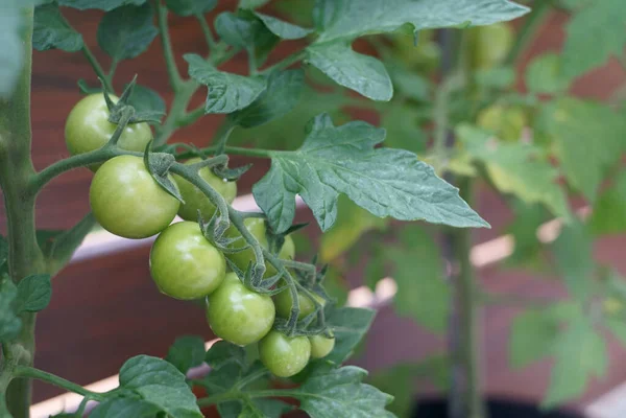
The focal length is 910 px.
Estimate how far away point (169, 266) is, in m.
0.303
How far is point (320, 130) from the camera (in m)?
0.347
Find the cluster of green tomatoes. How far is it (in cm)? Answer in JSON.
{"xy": [189, 245], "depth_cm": 30.2}
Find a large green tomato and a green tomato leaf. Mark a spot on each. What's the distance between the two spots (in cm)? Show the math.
Large green tomato: pixel (130, 199), depth ≈ 29.1 cm
Green tomato leaf: pixel (357, 181), depth ≈ 31.9 cm
Gap in the image plane ≈ 7.4 cm
Depth gap = 31.9 - 29.1 = 2.8 cm
Distance = √(gap in the image plane² + depth gap²) = √(7.4² + 2.8²) = 7.9 cm
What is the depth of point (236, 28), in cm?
37.0
